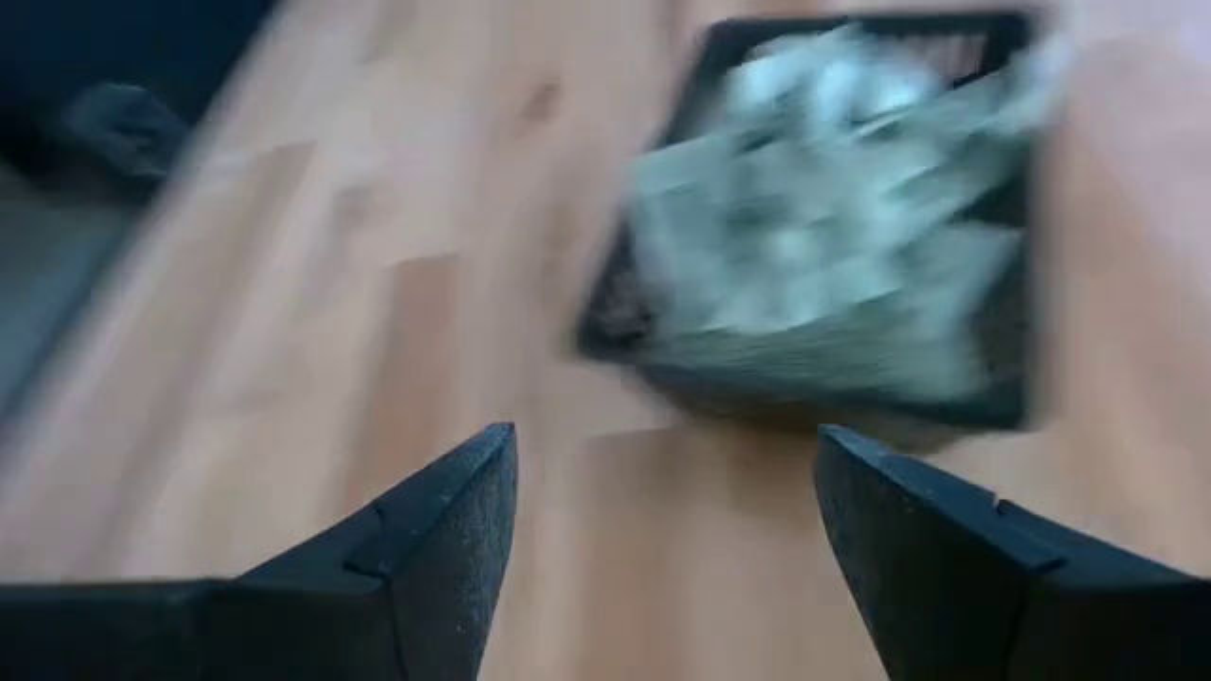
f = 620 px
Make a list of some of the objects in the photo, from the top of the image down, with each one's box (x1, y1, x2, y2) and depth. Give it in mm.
black plastic basket: [575, 11, 1035, 428]; 179 mm
pale green cloth: [630, 26, 1054, 399]; 188 mm

